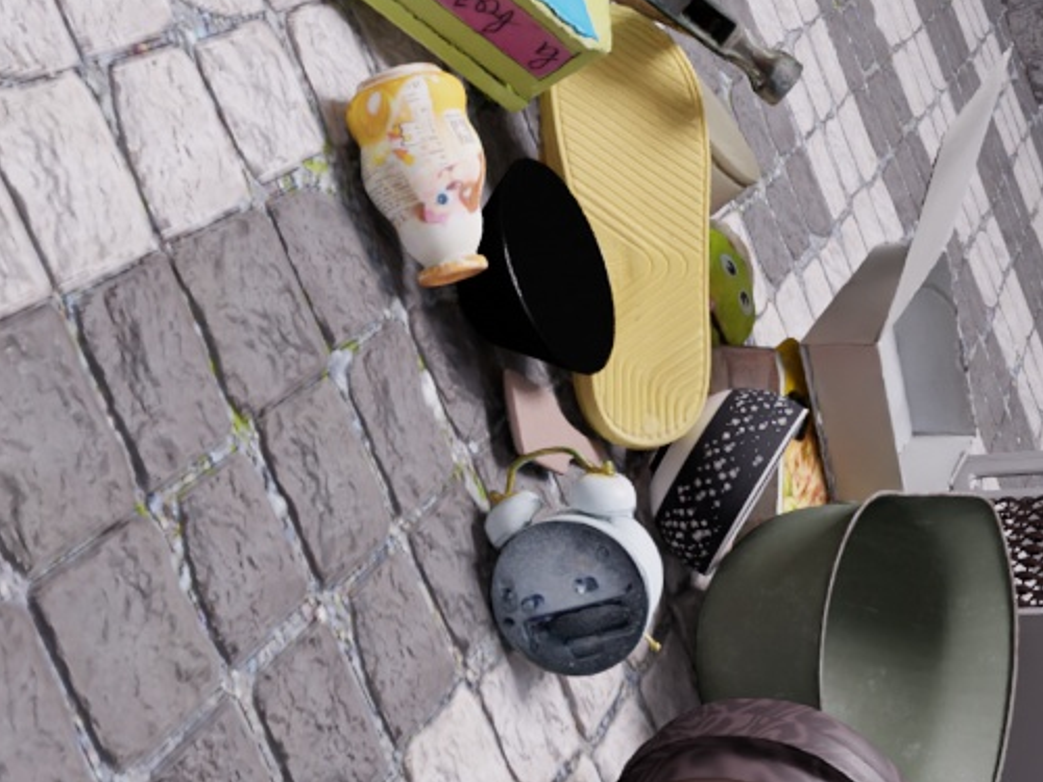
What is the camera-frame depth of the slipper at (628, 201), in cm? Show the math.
Opposite edges: (612, 7), (657, 447)
Real size across the view: about 26.5 cm
Size in the image = sqrt((657 - 612)^2 + (447 - 7)^2) = 442 px
Focal length: about 1910 px
Distance from the camera = focal length * real size / size in the image = 1910 * 26.5 / 442 = 114.5 cm
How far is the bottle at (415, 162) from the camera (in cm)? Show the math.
Opposite edges: (394, 66), (457, 282)
Real size across the view: about 11.5 cm
Size in the image = sqrt((457 - 394)^2 + (282 - 66)^2) = 225 px
Distance from the camera = focal length * real size / size in the image = 1910 * 11.5 / 225 = 97.6 cm
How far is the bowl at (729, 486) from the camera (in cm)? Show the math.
Opposite edges: (767, 390), (667, 555)
Real size across the view: about 11.9 cm
Size in the image = sqrt((767 - 667)^2 + (555 - 390)^2) = 193 px
Distance from the camera = focal length * real size / size in the image = 1910 * 11.9 / 193 = 117.8 cm
